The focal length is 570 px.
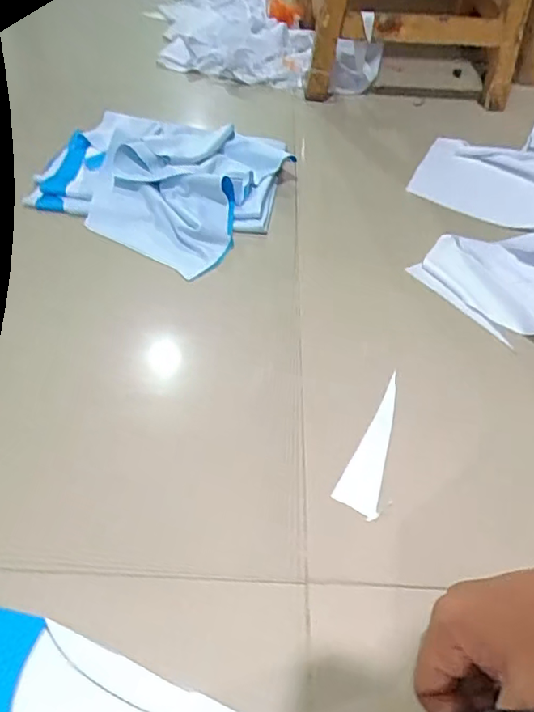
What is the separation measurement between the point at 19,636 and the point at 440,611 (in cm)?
26.6

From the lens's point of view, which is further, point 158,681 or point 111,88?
point 111,88

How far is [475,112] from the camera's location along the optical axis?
93.8 cm

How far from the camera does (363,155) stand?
78.7 centimetres

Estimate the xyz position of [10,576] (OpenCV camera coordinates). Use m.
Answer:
(-0.174, 0.150, 0.389)

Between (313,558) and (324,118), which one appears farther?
(324,118)

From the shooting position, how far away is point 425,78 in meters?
1.002

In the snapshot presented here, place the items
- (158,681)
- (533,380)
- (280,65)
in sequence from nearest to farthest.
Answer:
(158,681), (533,380), (280,65)

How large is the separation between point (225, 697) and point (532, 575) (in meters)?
0.198

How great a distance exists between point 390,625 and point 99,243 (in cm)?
49.6

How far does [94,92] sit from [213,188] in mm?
524

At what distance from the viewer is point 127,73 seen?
97.0 cm

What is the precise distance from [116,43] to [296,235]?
1.676ft

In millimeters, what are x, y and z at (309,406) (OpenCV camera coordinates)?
(47, 56, 635)

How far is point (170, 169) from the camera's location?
2.220ft

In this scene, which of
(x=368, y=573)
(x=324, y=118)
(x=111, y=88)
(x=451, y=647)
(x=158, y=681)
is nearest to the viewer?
(x=451, y=647)

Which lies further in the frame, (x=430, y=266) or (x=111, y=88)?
(x=111, y=88)

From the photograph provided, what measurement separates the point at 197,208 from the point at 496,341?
361mm

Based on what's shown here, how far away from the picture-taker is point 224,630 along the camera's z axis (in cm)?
38.2

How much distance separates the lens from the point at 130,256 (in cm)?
66.8

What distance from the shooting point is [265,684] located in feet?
1.181

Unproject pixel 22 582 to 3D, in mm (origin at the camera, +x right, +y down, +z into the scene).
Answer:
(-166, 153, 388)

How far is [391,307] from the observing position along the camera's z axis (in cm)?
62.9
